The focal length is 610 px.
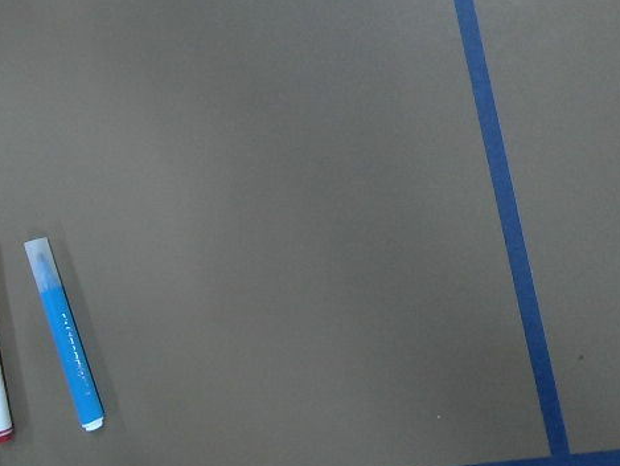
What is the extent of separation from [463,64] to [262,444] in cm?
26.0

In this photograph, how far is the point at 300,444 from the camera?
383mm

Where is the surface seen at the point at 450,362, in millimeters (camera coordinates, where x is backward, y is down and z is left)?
(-361, 75, -81)

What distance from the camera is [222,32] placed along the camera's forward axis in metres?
0.376

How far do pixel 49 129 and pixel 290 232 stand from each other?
0.600ft

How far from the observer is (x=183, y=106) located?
0.385 metres

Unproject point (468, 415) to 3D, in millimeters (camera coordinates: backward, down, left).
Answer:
(-361, 105, -91)

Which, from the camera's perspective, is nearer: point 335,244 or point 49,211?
point 335,244

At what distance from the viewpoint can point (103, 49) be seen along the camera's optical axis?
39.3 cm

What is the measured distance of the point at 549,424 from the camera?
13.88 inches

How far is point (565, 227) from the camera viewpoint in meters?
0.344

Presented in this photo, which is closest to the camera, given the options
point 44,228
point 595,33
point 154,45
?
point 595,33

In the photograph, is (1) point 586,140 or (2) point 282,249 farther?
(2) point 282,249

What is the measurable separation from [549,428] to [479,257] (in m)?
0.102

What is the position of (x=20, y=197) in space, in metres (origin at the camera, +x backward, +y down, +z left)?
(-0.413, -0.024, 0.202)

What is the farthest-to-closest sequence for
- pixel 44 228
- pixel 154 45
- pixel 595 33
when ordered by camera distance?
pixel 44 228
pixel 154 45
pixel 595 33

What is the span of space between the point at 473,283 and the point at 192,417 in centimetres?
19.7

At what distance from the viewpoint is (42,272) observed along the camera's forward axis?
0.401 metres

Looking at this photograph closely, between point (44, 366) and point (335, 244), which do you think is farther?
point (44, 366)

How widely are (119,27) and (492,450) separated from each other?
1.139ft

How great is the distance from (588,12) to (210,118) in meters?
0.222

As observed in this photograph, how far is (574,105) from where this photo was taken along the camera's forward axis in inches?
13.35

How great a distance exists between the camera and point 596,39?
335 mm
